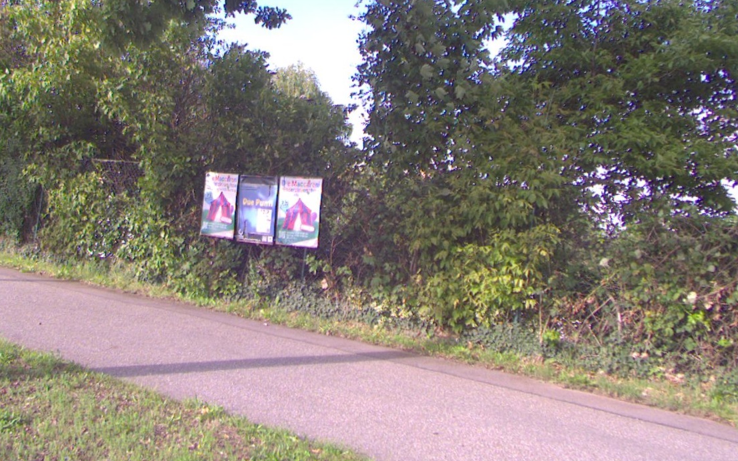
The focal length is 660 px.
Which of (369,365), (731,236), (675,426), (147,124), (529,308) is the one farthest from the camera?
(147,124)

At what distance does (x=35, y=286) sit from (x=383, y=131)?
5.29m

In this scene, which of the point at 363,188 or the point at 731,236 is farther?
the point at 363,188

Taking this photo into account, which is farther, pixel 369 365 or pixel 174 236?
pixel 174 236

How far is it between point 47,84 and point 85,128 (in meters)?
2.07

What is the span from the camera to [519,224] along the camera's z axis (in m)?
7.40

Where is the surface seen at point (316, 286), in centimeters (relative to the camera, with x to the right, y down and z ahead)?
(-69, 69, 843)

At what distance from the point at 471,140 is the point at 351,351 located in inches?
105

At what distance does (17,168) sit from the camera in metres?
10.9

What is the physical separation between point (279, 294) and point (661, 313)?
14.1 ft

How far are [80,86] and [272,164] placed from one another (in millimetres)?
3500

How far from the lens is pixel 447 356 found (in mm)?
7166

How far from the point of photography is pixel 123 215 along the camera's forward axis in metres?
9.77

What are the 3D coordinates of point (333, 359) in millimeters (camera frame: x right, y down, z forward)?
(-368, 1228, 6498)

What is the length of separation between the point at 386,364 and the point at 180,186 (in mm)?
4274

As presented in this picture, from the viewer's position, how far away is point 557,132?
27.6 feet

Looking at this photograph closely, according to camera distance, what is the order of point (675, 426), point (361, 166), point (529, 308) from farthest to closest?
point (361, 166), point (529, 308), point (675, 426)

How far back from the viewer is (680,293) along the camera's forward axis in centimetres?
693

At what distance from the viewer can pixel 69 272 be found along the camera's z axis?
964cm

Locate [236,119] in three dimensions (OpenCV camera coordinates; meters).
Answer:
(-2.12, -1.70, 10.31)

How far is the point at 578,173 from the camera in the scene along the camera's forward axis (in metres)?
8.51

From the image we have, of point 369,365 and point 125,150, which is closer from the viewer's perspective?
point 369,365

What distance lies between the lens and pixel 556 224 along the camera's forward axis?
27.7ft
